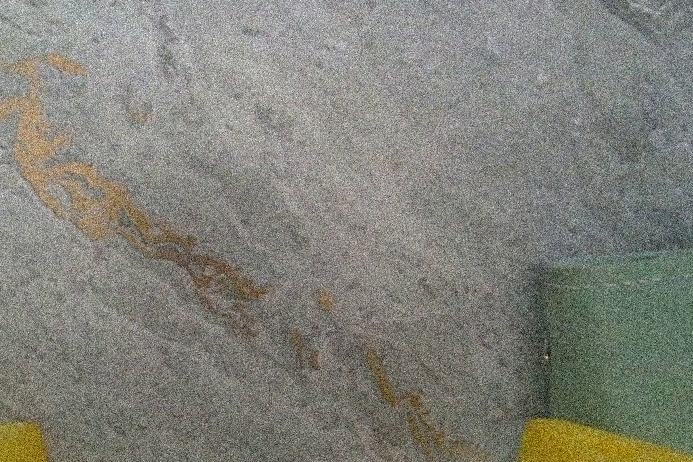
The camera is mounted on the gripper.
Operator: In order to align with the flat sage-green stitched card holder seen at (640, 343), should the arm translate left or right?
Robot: right
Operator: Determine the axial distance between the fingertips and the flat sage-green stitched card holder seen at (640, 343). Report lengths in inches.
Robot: 0.3 inches
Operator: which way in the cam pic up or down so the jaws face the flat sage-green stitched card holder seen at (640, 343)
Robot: up
